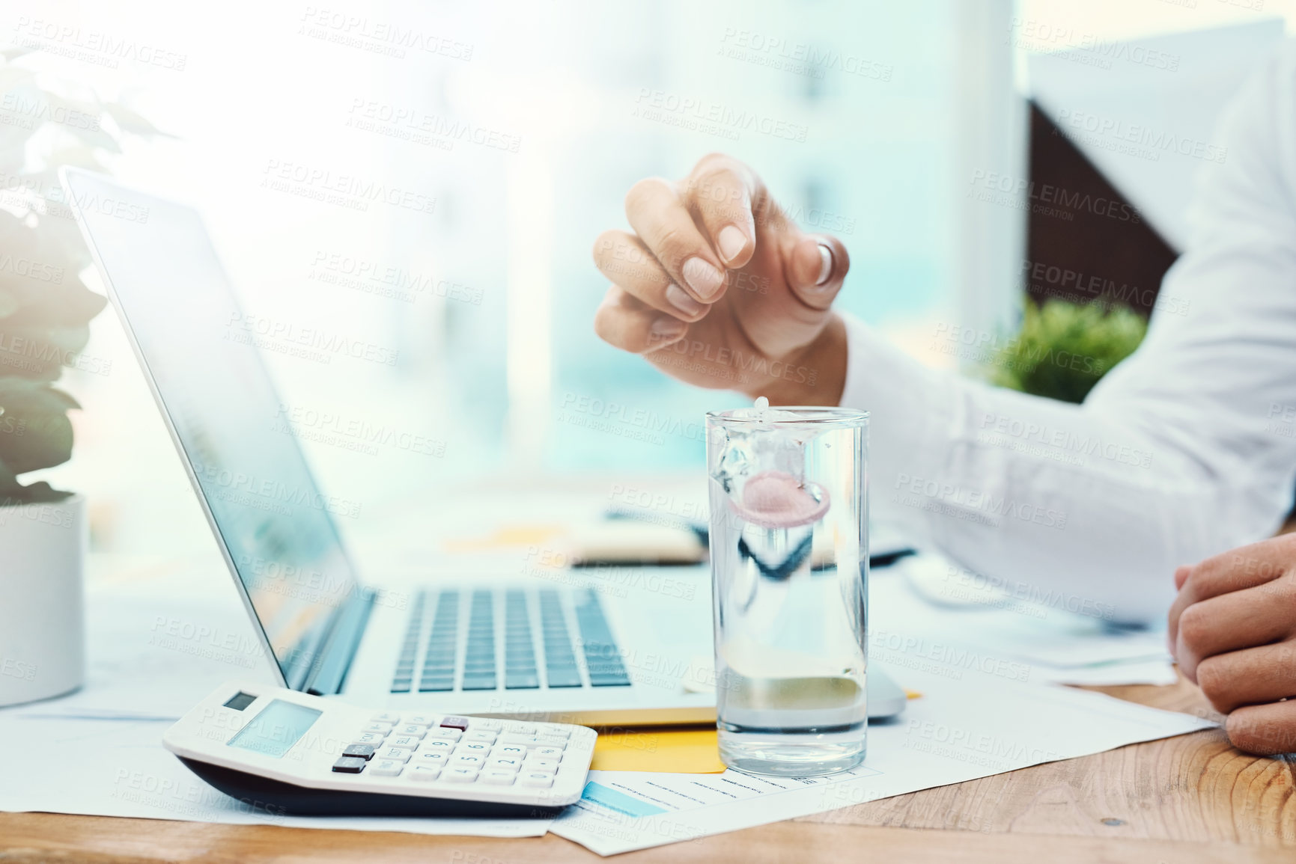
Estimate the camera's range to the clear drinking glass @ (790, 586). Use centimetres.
46.5 cm, roughly.

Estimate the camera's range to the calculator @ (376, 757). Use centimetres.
44.8 cm, roughly.

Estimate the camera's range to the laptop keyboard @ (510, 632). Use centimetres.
62.3 cm, roughly.

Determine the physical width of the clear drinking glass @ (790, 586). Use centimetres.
roughly 5.5 cm

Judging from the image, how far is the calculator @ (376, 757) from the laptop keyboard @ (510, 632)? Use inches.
Estimated: 7.0 in.

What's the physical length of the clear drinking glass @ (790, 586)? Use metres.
My estimate is 0.131 m.

